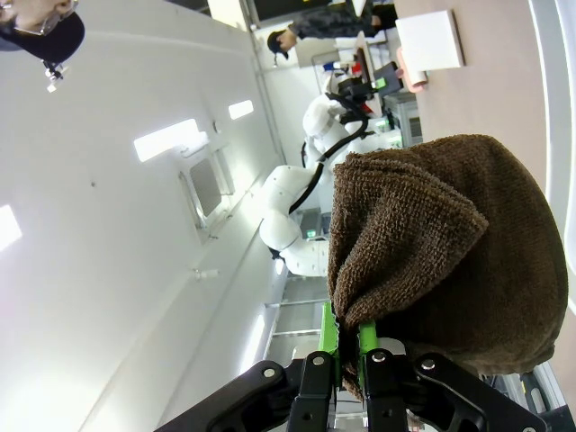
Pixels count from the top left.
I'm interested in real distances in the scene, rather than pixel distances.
The point at (199,119) and the point at (257,50) are 3.20 m apart.
Going straight from the point at (268,112) to the point at (70,237) covers 4.94 m.
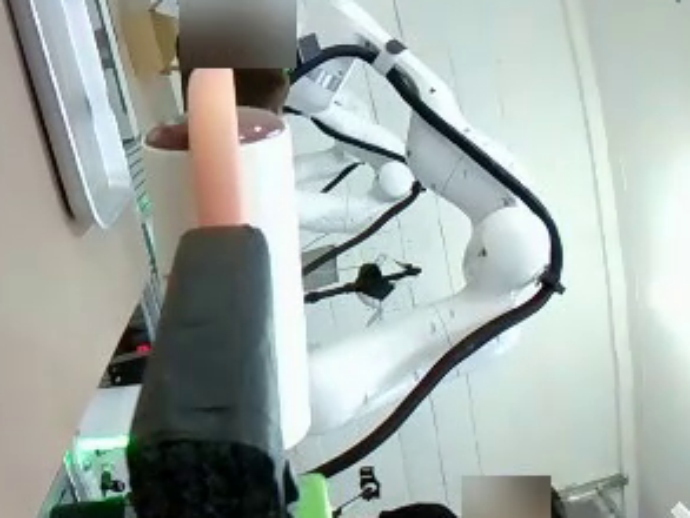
The point at (340,78) and the point at (554,161) are 3.04 m apart.
Going straight from the point at (1,326) to the point at (625,201) covers 3.63 m.
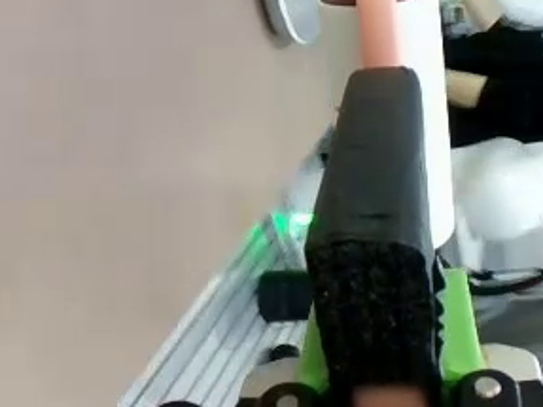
The point at (260,330) and the point at (195,146) are 0.44 m apart.
Going straight from the point at (50,19) to the point at (390,112) covers 0.37 m.
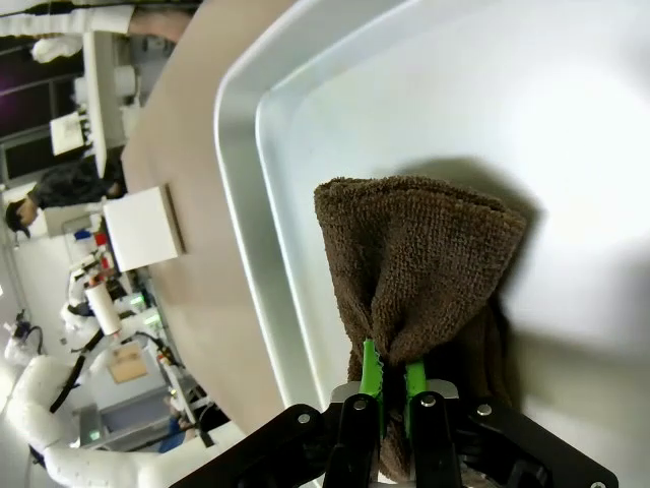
The point at (70,85) and the point at (108,90) are 5.32 m apart.
Going straight from the point at (592,364) to the point at (514,130) covers 0.09 m.
